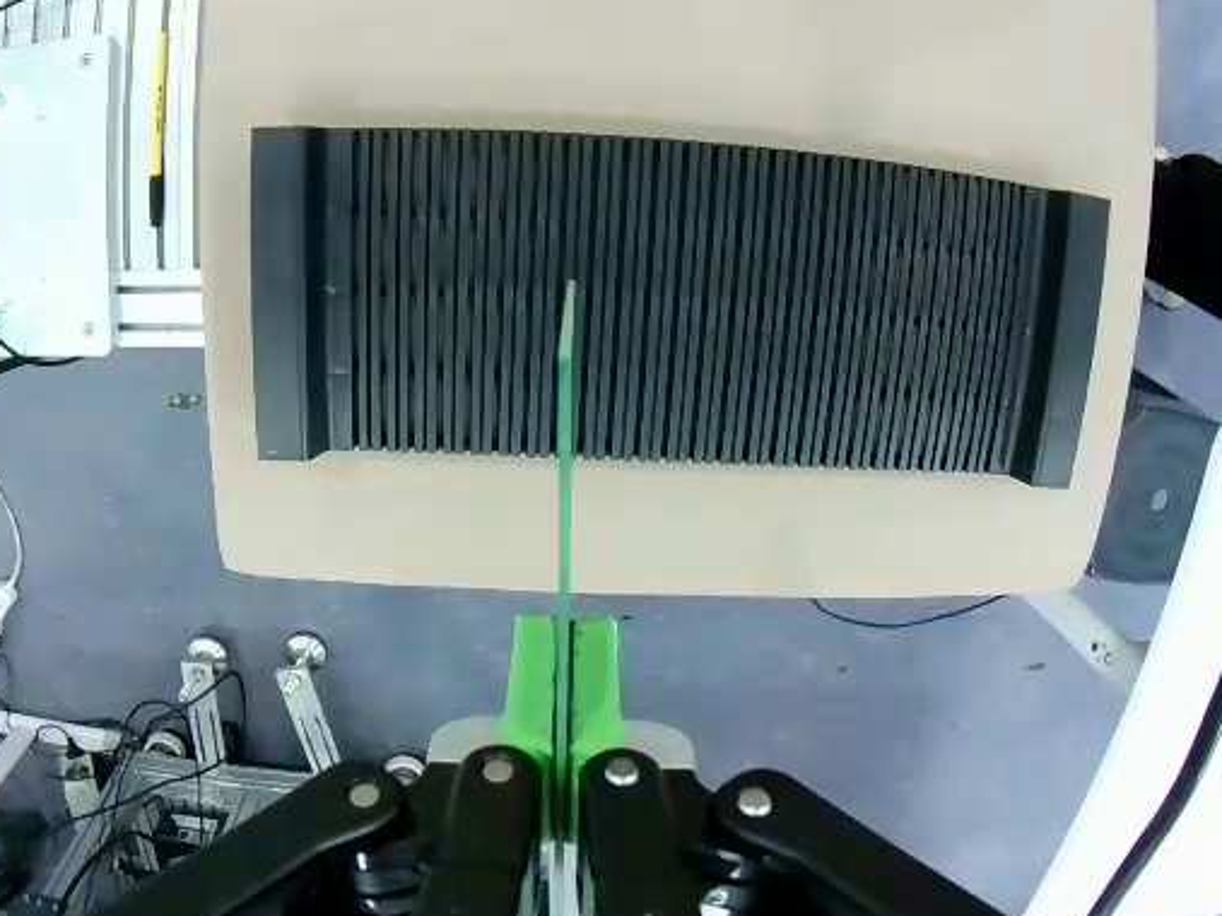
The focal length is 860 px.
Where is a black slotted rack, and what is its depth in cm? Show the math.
Pixel: (789, 316)
Edges: (670, 460), (681, 140)
Size in the image = sqrt((681 - 670)**2 + (460 - 140)**2) = 320 px
Real size ~ 17.8 cm
Distance from the camera = focal length * real size / size in the image = 860 * 17.8 / 320 = 47.8 cm
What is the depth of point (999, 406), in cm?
47.5
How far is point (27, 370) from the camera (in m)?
1.397
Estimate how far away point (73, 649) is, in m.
1.550
